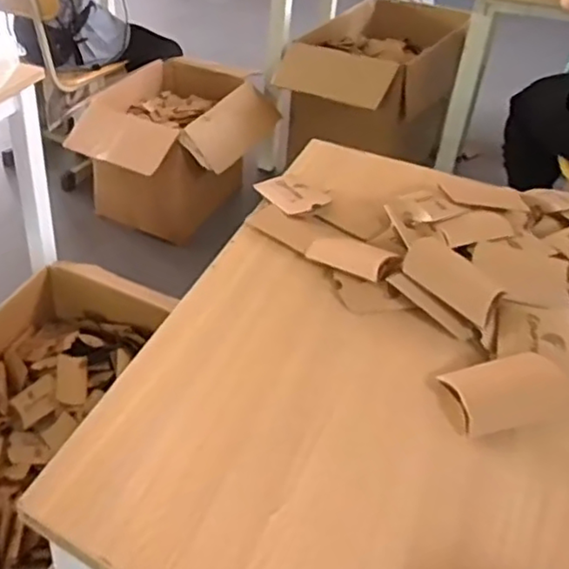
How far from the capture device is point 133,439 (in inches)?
19.60

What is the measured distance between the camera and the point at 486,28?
5.374 ft

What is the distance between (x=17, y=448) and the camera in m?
1.061

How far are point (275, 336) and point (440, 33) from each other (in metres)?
1.891

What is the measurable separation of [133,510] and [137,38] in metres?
1.930

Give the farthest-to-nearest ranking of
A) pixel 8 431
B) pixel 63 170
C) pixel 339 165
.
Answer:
pixel 63 170
pixel 8 431
pixel 339 165

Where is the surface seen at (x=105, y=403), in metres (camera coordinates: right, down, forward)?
(-0.148, 0.091, 0.524)

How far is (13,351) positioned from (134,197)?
2.414 ft

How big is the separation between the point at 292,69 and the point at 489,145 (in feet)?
2.823

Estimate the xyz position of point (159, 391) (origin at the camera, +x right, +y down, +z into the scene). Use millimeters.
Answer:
(-104, 81, 527)

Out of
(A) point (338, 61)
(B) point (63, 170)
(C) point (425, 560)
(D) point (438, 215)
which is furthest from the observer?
(B) point (63, 170)

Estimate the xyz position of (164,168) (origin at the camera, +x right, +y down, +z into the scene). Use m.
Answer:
(-0.332, -0.320, 1.662)

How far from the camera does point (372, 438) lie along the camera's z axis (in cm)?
53.6

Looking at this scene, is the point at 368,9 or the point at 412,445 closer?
the point at 412,445

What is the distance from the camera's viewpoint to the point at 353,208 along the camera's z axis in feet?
2.399

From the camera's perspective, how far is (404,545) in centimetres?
48.2

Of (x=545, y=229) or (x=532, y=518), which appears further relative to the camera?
(x=545, y=229)

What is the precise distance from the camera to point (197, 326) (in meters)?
0.584

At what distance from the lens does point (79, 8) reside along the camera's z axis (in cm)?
169.2

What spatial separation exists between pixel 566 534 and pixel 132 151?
1331mm

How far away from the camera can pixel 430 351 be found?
1.996 feet

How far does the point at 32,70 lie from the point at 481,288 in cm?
75.8

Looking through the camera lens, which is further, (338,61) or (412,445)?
(338,61)
